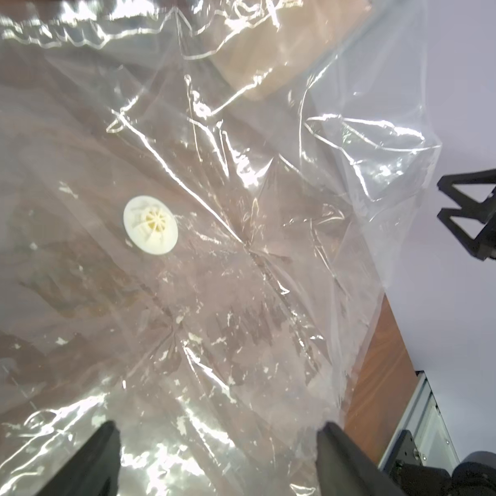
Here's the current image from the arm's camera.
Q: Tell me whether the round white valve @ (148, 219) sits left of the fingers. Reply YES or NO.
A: YES
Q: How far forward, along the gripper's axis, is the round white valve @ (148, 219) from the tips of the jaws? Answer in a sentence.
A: For the fingertips to be even with the round white valve @ (148, 219), the arm must advance 0.175m.
